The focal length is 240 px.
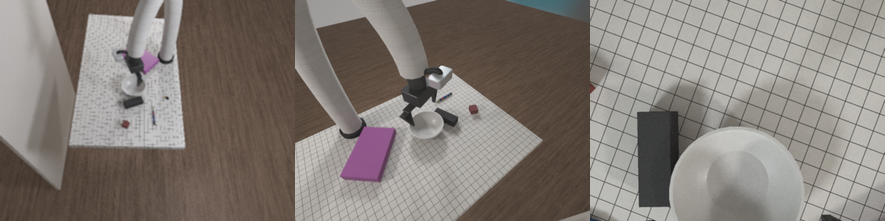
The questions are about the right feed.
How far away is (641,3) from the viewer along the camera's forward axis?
0.259 metres

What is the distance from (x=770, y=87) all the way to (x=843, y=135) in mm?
93

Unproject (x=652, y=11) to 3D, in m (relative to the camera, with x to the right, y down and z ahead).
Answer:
(-0.093, -0.108, 0.259)

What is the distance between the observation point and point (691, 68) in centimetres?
25.8

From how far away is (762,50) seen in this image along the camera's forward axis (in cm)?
25.6

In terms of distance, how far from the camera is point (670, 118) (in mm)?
229

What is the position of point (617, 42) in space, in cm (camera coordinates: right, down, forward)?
(-13.2, -7.5, 26.0)

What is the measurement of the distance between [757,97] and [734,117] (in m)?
0.033

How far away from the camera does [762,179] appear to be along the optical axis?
251mm

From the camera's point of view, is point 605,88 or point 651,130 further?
point 605,88

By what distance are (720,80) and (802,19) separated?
4.33 inches

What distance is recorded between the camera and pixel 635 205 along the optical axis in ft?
0.848

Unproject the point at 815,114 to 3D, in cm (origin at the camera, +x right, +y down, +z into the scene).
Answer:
(8.4, 0.4, 25.4)

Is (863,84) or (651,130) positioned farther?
(863,84)

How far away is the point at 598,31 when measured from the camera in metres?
0.260

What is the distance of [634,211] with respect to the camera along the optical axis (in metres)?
0.258

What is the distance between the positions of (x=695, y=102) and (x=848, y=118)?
16.5 centimetres

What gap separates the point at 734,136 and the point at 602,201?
6.45 inches

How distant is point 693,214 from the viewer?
0.771ft

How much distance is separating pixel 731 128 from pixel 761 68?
81mm
